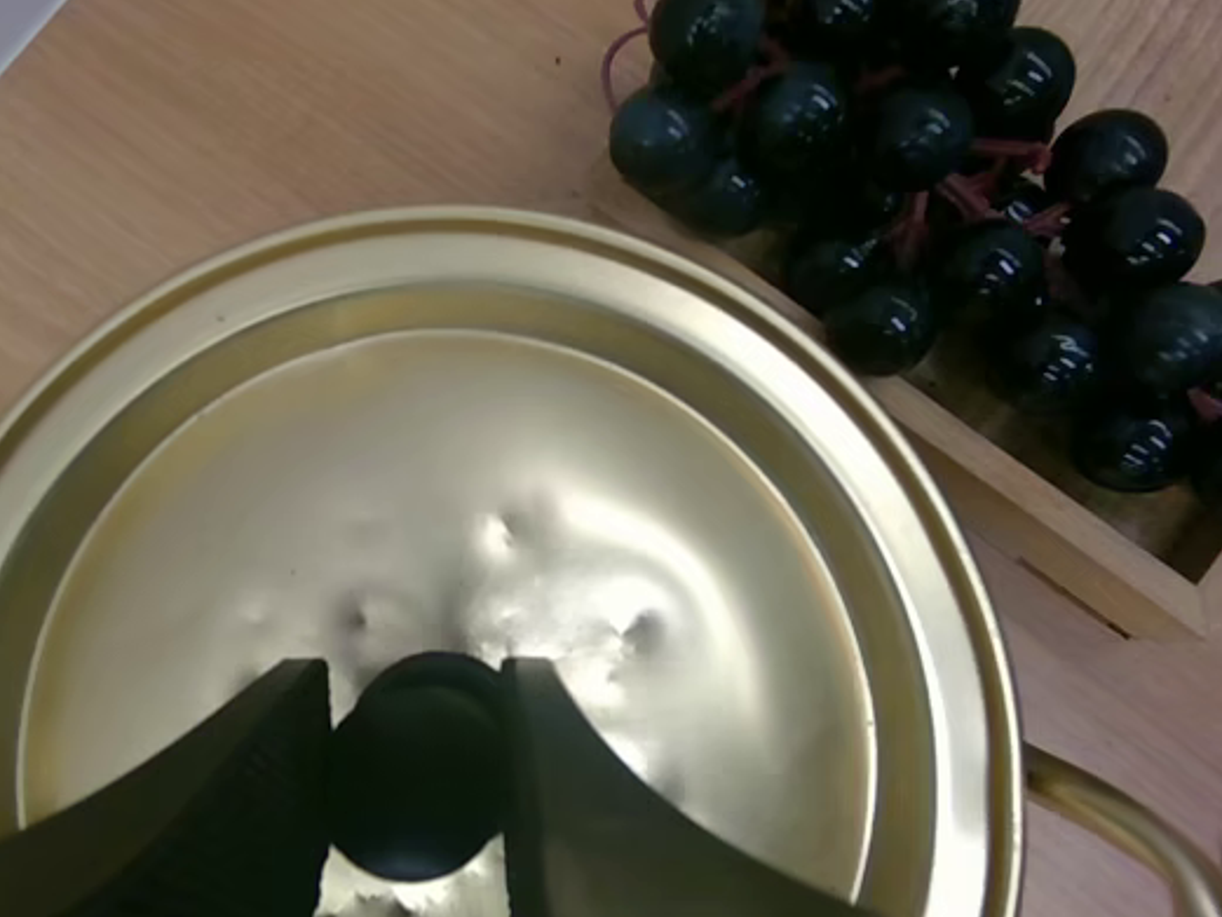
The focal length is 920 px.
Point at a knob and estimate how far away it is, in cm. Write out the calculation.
Location: (418, 770)
Endpoints: (417, 655), (417, 882)
Span in the image = 882 - 655 = 227 px
Actual span ≈ 2.9 cm
Depth = focal length × actual span / span in the image = 920 × 2.9 / 227 = 11.8 cm
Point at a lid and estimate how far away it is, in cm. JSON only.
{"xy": [566, 496], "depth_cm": 14.2}
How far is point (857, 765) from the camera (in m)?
0.137
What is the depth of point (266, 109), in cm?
23.3
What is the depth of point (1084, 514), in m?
0.183
